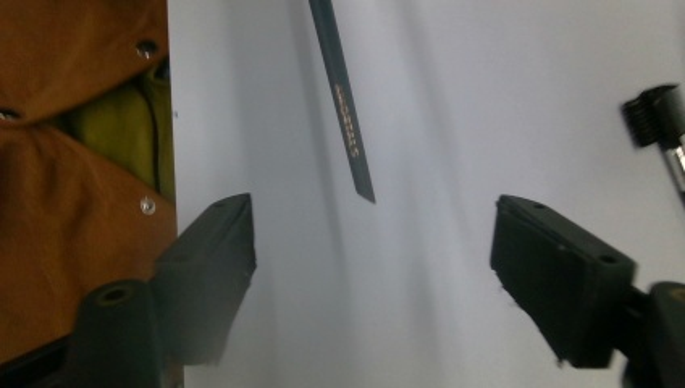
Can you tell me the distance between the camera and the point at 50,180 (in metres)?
0.22

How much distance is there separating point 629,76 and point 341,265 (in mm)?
167

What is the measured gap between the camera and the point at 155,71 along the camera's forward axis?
0.26 meters

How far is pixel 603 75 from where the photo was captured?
0.17 metres

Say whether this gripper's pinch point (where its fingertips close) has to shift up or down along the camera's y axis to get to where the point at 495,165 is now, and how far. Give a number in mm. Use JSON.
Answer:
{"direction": "up", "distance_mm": 20}

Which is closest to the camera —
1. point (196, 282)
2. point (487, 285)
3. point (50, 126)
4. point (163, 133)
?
point (196, 282)

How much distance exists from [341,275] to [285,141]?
0.248 feet

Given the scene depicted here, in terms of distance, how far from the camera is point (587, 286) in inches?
2.58

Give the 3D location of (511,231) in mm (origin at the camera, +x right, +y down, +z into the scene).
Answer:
(43, 10, 88)

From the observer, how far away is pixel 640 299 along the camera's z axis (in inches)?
2.50

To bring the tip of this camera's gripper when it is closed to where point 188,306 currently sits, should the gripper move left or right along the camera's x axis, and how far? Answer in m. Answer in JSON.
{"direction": "left", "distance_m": 0.038}

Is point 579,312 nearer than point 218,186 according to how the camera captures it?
Yes

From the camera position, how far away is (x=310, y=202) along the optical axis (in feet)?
0.60

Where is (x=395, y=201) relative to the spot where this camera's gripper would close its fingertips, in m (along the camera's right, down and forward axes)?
(0.018, -0.002, 0.066)

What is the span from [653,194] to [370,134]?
0.14 meters

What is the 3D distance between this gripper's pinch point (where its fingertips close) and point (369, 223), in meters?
0.07

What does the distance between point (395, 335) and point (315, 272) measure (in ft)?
0.17

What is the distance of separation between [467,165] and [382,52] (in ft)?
0.24

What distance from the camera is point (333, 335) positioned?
0.590 ft

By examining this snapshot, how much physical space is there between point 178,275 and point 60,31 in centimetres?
27.2

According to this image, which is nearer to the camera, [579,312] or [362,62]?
[579,312]

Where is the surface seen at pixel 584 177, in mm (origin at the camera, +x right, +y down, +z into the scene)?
(117, -8, 168)

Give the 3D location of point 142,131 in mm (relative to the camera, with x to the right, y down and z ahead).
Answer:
(-148, -45, 259)

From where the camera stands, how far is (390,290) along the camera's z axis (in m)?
0.18

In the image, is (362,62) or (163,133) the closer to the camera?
(362,62)

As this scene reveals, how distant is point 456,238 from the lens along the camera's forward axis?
0.17 m

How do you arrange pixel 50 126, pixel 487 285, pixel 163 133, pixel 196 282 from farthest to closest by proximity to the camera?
pixel 163 133, pixel 50 126, pixel 487 285, pixel 196 282
